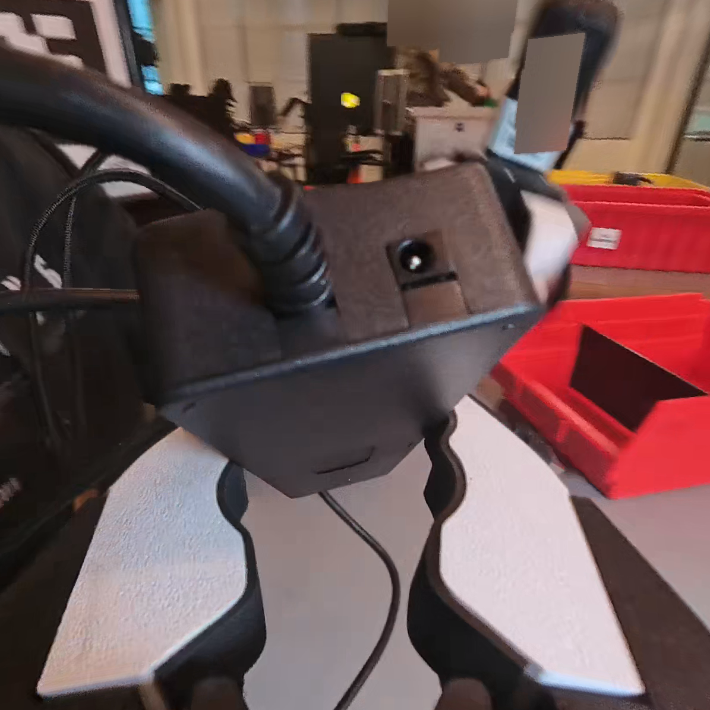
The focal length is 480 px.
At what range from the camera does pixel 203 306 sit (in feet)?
0.180

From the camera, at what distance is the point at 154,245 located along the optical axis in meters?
0.057

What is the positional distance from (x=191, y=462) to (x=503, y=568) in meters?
0.064

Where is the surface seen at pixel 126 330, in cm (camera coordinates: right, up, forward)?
(-20.1, 1.7, 42.3)

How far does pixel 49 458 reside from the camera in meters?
0.309

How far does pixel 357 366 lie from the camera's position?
60mm

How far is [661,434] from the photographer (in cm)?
36.0

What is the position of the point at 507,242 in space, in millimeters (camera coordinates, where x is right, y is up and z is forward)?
(18, 13, 61)

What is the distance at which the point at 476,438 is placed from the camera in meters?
0.108

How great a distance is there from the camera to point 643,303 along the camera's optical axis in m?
0.564

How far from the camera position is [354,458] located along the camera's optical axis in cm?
11.4

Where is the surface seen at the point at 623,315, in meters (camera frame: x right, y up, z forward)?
(0.301, 0.037, 0.563)

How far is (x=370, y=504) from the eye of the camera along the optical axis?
38.1 cm
